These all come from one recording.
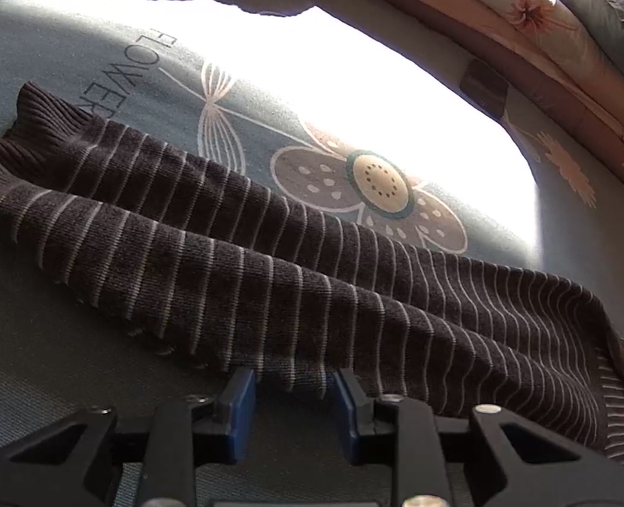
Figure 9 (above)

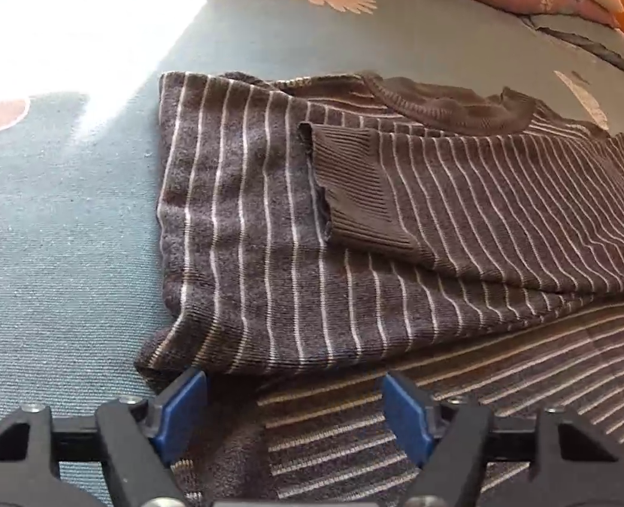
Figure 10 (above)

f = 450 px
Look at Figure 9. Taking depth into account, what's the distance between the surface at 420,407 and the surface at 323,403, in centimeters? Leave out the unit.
12.7
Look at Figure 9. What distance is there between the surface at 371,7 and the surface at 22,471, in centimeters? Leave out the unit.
68.9
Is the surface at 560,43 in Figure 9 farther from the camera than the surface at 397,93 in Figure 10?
Yes
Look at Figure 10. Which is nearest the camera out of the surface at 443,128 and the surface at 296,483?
surface at 296,483
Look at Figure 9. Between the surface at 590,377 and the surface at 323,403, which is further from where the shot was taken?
surface at 590,377
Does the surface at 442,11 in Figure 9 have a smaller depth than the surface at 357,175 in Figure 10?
No
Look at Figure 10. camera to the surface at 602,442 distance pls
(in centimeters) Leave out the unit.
7.3
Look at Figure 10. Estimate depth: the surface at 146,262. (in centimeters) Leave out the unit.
20.8
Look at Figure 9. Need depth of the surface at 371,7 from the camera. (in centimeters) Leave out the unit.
59.6
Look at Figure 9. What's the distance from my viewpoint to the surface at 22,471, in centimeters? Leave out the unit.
5.9
